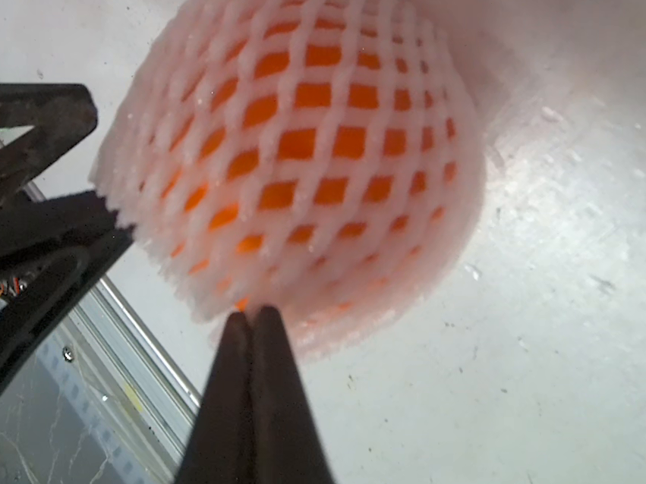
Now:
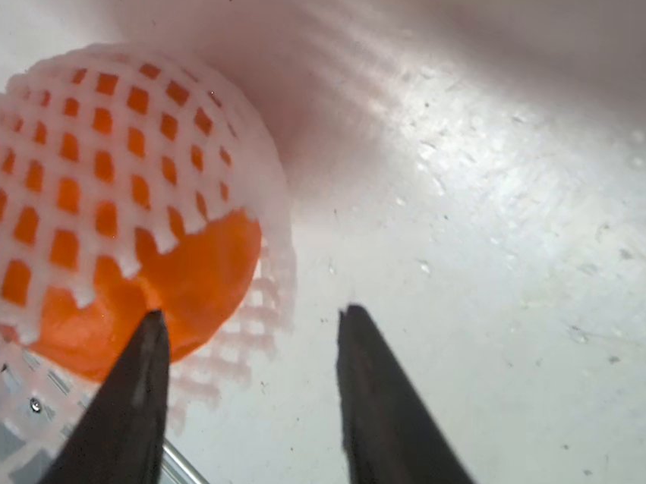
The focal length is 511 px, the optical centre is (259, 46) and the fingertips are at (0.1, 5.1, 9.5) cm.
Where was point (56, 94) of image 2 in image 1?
[258, 14]
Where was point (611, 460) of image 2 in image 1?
out of view
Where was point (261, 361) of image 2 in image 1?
[353, 356]
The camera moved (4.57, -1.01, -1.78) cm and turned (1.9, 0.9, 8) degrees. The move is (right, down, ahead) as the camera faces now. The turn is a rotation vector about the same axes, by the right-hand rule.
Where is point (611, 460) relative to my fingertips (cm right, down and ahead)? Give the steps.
Match in image 1: out of view, so can't triangulate
Estimated depth: about 13.6 cm
Right of the camera: about 9.4 cm
Down from the camera: about 10.3 cm
Offset = (right, down, depth) - fingertips = (9.4, 10.3, 13.6) - (0.1, 5.1, 9.5) = (9.3, 5.2, 4.1) cm
Between the fingers? no
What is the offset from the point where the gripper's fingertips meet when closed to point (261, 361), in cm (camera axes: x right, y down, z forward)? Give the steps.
Match in image 1: (353, 356)
Lens distortion: small
Without the rotation = (353, 356) rotated by (-1.9, -0.9, -8) degrees = (391, 363)
Shift in x = 391 - 261 = 130 px
Pixels from centre = 391 - 259 = 132 px
Depth = (focal length * move right - pixels from centre * move ahead) / shift = (511 * 4.57 - 132 * (-1.78)) / 130 = (2335.27 - (-234.96)) / 130 = 2570.23 / 130 = 19.8 cm
Right of the camera: about 0.1 cm
Down from the camera: about 11.4 cm
Offset = (right, down, depth) - fingertips = (0.1, 11.4, 19.8) - (0.1, 5.1, 9.5) = (0.0, 6.3, 10.3) cm
Between the fingers? no
